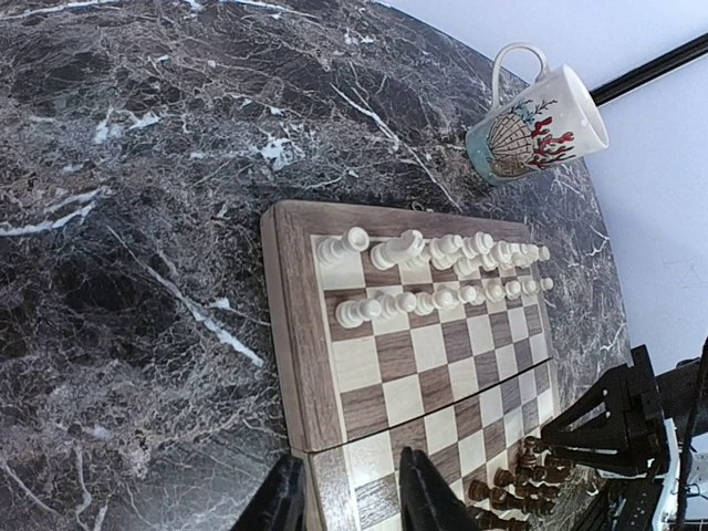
Q: Tell me how far into the scene the point at (181,135) sits, measured from the camera. Reply in plain English.
A: Close to 21 cm.
Q: Compute the depth of the point at (110,124) in camera coordinates. Reply in plain English.
A: 19 cm, roughly.
Q: Would you say the point at (219,180) lies more than 30 cm from where the camera is? Write 1 for yes and 0 for no.
A: 0
Q: Okay, the point at (635,310) versus the point at (514,202): which one's closer to the camera? Reply in plain English.
A: Going with the point at (514,202).
Q: Distance from camera to the point at (638,362): does it exceed 49 cm? Write 1 for yes and 0 for no.
A: 0
